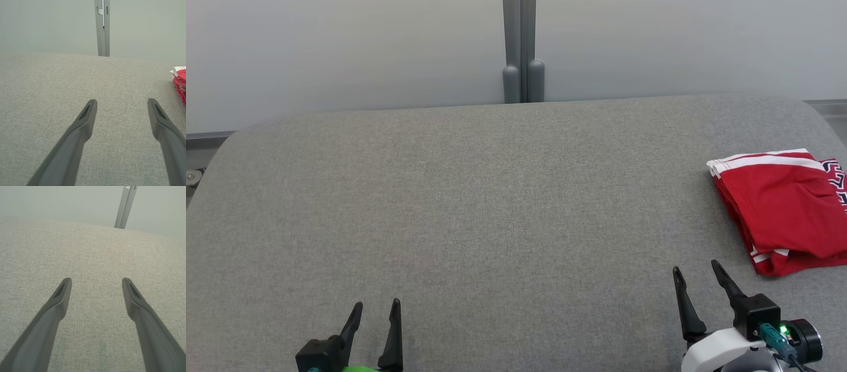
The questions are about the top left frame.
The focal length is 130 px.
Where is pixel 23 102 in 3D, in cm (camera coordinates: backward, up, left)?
(-27.1, -1.9, 13.2)

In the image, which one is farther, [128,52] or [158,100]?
[128,52]

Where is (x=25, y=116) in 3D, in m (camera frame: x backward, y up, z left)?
(-0.244, -0.042, 0.115)

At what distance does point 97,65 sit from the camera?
38.8 centimetres

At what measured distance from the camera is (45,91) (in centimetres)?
29.2

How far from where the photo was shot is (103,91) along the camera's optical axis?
27.4 cm

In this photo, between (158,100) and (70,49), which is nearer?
(158,100)

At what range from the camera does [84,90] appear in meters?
0.28

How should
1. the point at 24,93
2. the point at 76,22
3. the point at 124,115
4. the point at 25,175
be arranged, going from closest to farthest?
the point at 25,175, the point at 124,115, the point at 24,93, the point at 76,22

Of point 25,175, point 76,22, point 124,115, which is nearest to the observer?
point 25,175

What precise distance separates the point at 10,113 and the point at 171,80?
352 mm

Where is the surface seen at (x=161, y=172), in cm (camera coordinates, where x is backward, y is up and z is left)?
(-14.9, -10.3, -8.6)

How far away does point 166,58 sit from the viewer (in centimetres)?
69.4

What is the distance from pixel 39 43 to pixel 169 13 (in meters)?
0.78

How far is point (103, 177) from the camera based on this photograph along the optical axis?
15.8 centimetres

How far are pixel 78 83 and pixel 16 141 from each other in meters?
0.15

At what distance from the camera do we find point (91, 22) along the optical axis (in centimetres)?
70.5

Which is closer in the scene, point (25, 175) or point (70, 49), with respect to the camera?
point (25, 175)

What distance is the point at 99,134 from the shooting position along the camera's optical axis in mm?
199

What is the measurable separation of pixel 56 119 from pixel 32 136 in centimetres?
4.2

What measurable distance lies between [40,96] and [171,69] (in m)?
0.36

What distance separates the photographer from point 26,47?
2.989 feet

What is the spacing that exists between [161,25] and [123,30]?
8.01 inches
